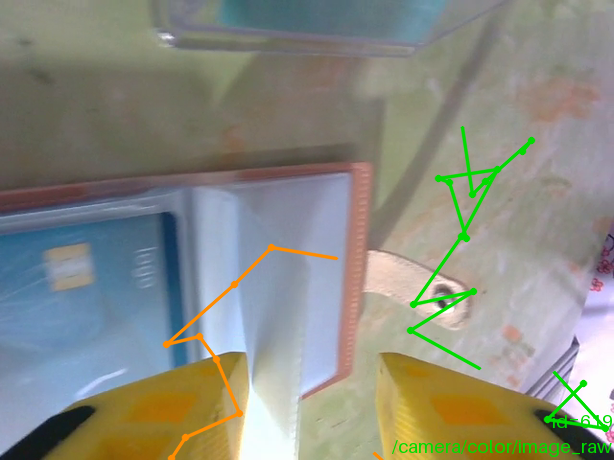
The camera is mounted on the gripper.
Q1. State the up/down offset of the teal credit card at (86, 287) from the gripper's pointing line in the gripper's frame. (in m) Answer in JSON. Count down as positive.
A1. {"down_m": -0.015}

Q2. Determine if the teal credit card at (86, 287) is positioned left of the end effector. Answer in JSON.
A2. {"value": true}

